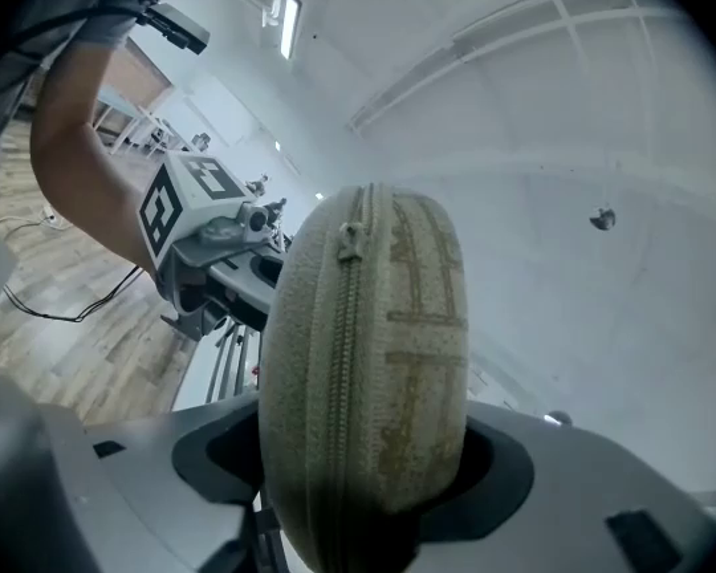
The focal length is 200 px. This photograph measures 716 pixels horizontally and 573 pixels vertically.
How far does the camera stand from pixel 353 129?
3571 mm

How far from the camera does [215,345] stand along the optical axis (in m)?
1.55

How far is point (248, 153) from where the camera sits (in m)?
6.85

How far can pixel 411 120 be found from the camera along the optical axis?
2.61m

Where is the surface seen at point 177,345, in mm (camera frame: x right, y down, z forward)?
(-1561, 500, 1309)

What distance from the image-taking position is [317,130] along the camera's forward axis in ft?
11.57

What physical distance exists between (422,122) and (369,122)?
1110mm

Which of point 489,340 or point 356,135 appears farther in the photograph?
point 489,340

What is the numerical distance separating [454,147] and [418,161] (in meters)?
0.95

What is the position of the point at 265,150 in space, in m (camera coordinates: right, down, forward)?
(-3.800, -5.802, 7.089)

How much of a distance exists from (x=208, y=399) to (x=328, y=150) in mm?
4583

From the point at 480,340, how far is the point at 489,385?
4.769ft

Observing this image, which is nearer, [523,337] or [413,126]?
[413,126]

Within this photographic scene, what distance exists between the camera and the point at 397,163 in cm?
387.3

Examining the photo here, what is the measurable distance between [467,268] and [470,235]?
1.05m

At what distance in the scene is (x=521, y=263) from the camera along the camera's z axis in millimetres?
2915

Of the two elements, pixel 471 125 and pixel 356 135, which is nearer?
pixel 471 125

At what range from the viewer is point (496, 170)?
2184 mm

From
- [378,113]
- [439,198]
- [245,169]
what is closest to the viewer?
[378,113]

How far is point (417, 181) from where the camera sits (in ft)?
12.65

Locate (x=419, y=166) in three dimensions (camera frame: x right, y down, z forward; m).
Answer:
(1.172, -2.254, 3.412)

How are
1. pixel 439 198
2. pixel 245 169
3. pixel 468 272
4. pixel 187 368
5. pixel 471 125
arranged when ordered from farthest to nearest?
pixel 245 169
pixel 468 272
pixel 439 198
pixel 471 125
pixel 187 368

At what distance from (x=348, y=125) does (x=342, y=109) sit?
1.163 feet
